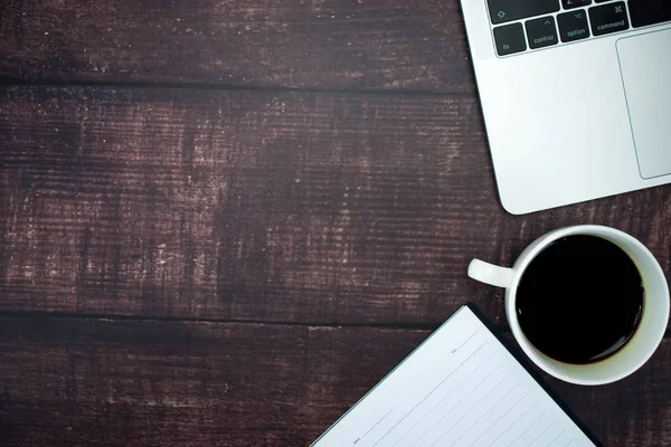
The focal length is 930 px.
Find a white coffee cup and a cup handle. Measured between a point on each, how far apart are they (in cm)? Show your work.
White coffee cup: at (634, 343), depth ≈ 51.1 cm
Cup handle: at (490, 274), depth ≈ 50.6 cm
Gap across the image ≈ 8.9 cm
Depth gap = 51.1 − 50.6 = 0.5 cm
Distance = √(gap across the image² + depth gap²) = √(8.9² + 0.5²) = 8.9 cm
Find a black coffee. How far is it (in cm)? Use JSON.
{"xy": [579, 300], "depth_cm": 53.1}
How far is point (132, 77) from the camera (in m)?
0.556
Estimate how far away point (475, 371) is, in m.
0.549
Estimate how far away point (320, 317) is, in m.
0.558
